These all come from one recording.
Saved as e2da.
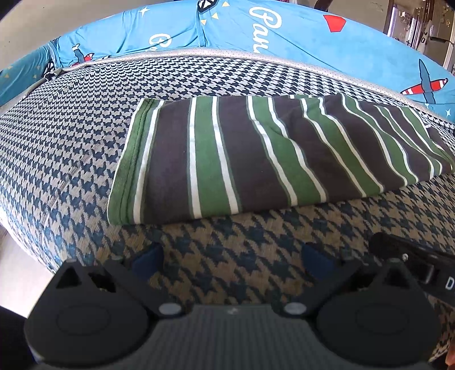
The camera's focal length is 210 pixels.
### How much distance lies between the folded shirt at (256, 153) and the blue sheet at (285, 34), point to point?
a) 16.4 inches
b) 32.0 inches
a

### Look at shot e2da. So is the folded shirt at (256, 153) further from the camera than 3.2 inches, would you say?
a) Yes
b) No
a

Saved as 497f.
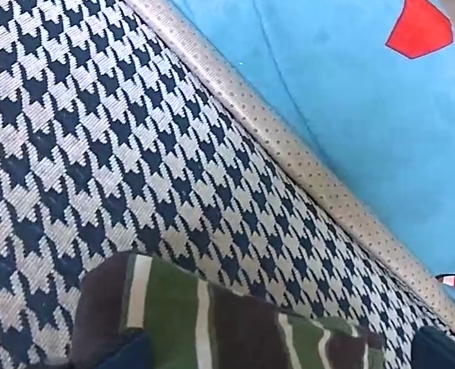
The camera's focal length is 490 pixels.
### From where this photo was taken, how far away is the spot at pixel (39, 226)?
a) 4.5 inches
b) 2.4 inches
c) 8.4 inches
c

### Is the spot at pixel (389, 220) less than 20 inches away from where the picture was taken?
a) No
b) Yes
b

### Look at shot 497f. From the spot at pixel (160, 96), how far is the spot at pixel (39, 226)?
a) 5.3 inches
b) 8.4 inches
a

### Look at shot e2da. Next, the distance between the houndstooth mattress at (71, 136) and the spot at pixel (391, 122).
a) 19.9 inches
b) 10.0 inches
a

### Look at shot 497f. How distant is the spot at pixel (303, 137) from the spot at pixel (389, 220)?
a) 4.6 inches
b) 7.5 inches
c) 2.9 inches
a

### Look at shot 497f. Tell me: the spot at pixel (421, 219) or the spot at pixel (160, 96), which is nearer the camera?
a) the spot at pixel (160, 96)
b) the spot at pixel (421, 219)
a

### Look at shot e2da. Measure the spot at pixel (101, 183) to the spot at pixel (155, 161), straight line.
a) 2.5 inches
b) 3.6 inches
a

